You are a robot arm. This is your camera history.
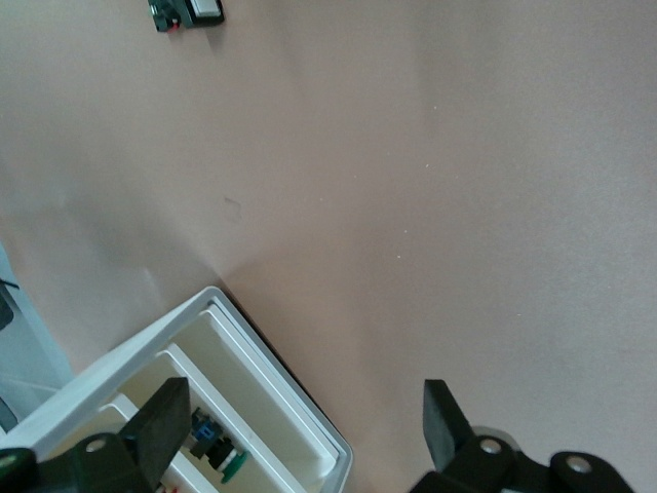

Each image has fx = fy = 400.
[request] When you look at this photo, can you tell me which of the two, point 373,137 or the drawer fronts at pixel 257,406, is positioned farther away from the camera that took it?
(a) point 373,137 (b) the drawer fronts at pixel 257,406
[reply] b
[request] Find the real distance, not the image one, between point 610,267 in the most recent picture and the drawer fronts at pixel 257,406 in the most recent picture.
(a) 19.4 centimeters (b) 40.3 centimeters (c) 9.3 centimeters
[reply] b
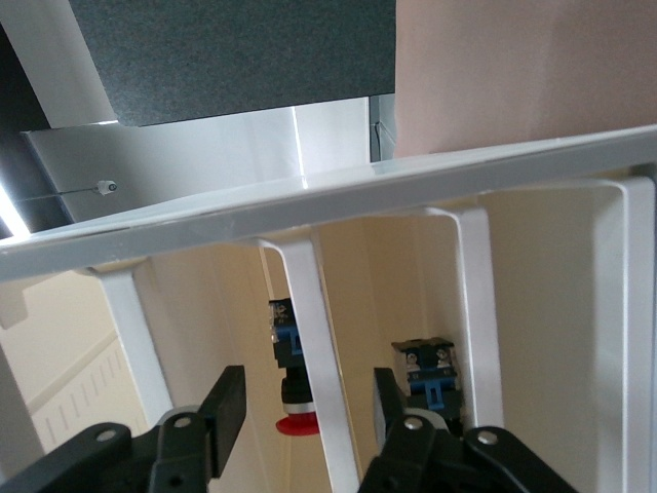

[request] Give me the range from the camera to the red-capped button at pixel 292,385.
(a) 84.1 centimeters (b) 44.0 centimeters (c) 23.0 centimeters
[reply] c
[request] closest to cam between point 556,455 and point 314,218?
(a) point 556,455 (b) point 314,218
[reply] b
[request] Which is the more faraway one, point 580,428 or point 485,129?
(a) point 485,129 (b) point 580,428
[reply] a
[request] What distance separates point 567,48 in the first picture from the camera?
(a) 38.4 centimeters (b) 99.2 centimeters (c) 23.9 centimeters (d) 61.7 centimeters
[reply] c
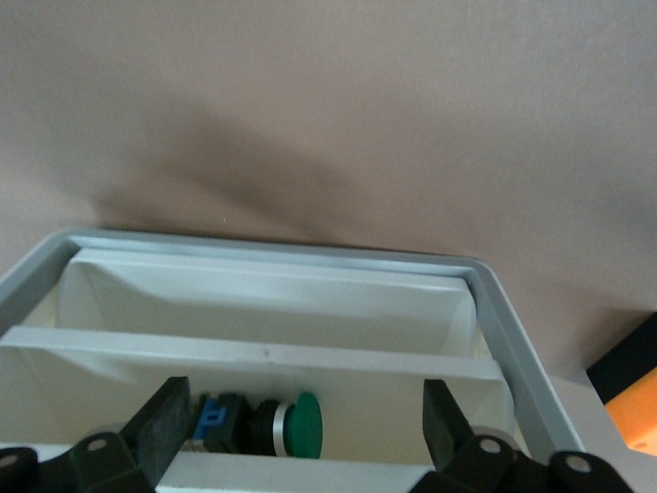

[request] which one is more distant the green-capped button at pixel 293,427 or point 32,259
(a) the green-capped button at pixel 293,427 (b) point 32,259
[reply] b
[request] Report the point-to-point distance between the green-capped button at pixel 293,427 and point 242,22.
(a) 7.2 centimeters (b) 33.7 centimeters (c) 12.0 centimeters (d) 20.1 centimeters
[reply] d
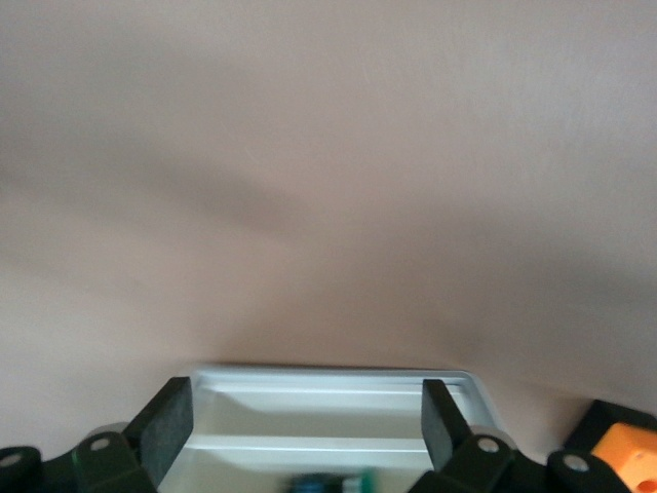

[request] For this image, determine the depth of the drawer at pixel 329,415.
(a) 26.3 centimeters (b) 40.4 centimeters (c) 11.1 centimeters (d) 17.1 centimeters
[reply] b
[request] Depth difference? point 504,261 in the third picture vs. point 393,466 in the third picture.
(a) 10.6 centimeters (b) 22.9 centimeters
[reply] a
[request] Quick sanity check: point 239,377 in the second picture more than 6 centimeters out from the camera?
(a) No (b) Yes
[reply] b
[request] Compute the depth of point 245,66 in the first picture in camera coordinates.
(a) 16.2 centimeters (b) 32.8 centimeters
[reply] b
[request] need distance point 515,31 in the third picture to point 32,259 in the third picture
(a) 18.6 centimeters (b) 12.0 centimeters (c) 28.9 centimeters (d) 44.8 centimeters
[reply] c
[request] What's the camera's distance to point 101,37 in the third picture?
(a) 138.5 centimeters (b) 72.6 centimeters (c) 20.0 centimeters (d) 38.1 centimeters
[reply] c
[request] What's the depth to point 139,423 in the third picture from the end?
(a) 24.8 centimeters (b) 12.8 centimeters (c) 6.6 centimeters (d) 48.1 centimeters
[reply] a
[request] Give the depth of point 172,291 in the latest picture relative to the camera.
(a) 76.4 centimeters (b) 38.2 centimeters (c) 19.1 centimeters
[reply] b
